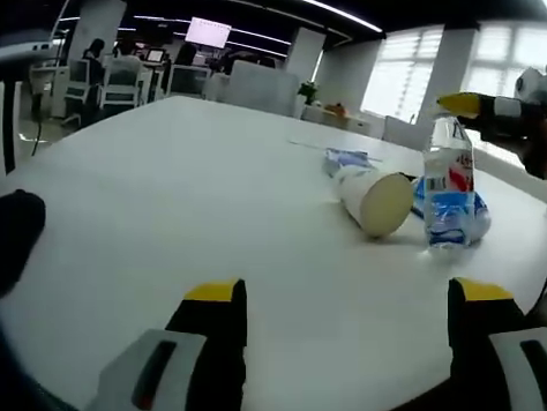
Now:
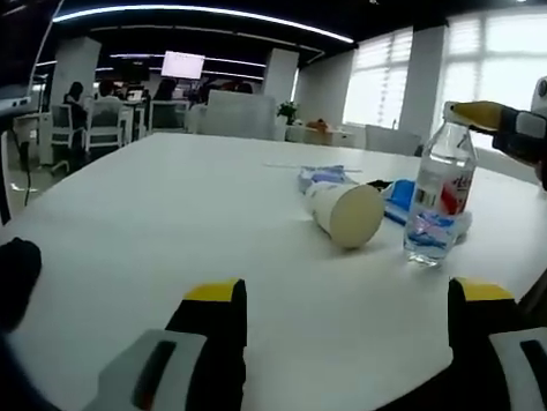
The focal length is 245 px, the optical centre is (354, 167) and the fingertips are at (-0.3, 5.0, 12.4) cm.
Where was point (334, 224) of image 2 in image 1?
[363, 211]
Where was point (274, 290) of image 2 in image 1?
[288, 275]
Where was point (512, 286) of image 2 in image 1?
[520, 294]
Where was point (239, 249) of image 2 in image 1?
[258, 227]
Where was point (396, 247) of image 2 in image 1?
[419, 240]
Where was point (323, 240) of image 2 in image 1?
[348, 225]
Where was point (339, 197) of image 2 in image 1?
[372, 185]
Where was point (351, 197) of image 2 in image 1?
[382, 186]
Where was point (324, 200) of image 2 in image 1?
[354, 185]
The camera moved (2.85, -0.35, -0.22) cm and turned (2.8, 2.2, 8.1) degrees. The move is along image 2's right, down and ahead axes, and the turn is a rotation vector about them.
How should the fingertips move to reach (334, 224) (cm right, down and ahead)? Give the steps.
Match in image 1: (363, 211)
Lens distortion: small
Corrected for the turn = (363, 211) rotated by (-2.8, -2.2, -8.1) degrees = (361, 222)
Shift in x = 361 - 334 = 27 px
Pixels from centre = 361 - 354 = 7 px
Depth = (focal length × move right - pixels from centre × move ahead) / shift = (245 × 2.85 - 7 × (-0.22)) / 27 = (698.25 - (-1.54)) / 27 = 699.79 / 27 = 25.9 cm
Right of the camera = (x - centre x) × depth / focal length = (334 - 354) × 25.9 / 245 = -2.1 cm
Down from the camera = (y - centre y) × depth / focal length = (224 - 167) × 25.9 / 245 = 6.0 cm
From the fingertips = (right, down, depth) - fingertips = (-2.1, 6.0, 25.9) - (-0.3, 5.0, 12.4) = (-1.8, 1.0, 13.5) cm
Between the fingers? no
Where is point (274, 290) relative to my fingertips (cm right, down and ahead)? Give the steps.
Match in image 1: (288, 275)
Lens distortion: too large to triangulate
Depth by eye ≈ 17.7 cm
Right of the camera ≈ -6.7 cm
Down from the camera ≈ 10.1 cm
From the fingertips = (right, down, depth) - fingertips = (-6.7, 10.1, 17.7) - (-0.3, 5.0, 12.4) = (-6.4, 5.1, 5.3) cm
Between the fingers? no
